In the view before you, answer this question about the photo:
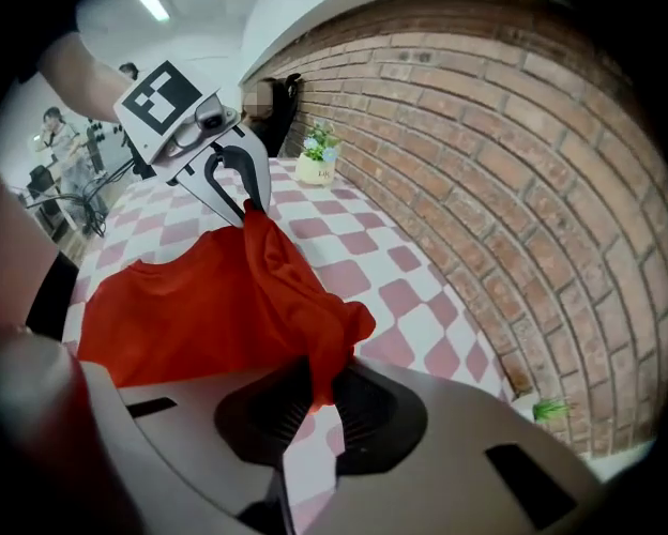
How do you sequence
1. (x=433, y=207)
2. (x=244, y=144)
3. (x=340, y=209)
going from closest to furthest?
(x=244, y=144)
(x=433, y=207)
(x=340, y=209)

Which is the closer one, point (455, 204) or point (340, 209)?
point (455, 204)

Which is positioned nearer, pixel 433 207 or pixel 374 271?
pixel 374 271

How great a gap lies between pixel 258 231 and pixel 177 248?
0.700 ft

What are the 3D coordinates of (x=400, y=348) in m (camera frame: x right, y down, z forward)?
(0.102, 0.121, 0.220)

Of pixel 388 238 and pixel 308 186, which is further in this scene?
pixel 308 186

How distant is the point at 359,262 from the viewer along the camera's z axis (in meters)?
0.308

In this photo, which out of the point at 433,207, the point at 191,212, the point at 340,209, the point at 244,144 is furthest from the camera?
the point at 340,209

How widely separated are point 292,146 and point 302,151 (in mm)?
159

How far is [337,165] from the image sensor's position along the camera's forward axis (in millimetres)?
589

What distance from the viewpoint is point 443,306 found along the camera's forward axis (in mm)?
298

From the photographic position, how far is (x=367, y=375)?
2.86 inches

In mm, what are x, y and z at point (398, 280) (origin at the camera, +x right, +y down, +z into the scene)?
(127, 26, 306)

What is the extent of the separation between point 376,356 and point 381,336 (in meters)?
0.032

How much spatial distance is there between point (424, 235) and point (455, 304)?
182 mm

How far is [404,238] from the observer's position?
41.0cm

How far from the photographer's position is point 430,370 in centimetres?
20.7

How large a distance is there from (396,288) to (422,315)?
0.068m

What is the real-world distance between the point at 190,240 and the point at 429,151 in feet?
1.772

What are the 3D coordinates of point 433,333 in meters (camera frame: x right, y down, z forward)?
(0.177, 0.115, 0.251)

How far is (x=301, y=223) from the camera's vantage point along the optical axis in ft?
1.109

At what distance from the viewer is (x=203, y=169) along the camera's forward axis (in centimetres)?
12.5

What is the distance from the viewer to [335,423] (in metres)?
0.140
